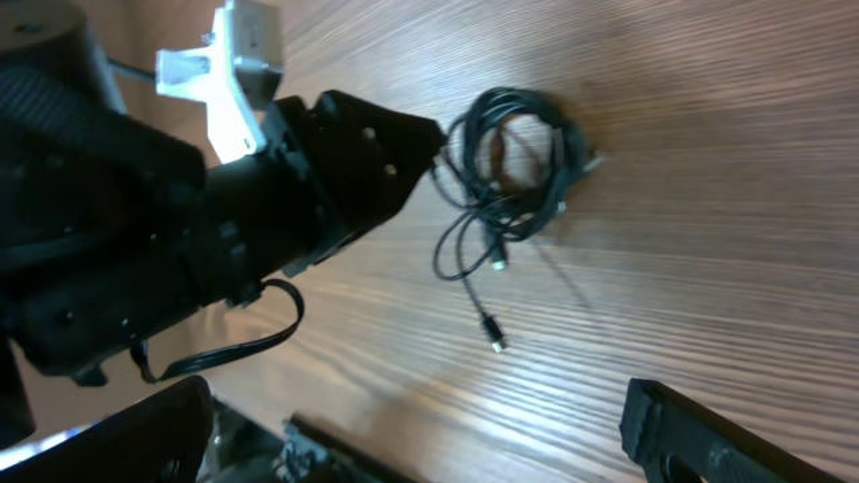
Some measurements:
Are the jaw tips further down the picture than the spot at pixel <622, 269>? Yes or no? Yes.
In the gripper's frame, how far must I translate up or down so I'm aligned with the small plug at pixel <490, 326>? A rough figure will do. It's 15 centimeters down.
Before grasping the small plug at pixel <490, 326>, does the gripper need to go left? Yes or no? No
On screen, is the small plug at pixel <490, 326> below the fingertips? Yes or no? No.
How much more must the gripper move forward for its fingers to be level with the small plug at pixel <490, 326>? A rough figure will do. Around 23 centimeters to go.
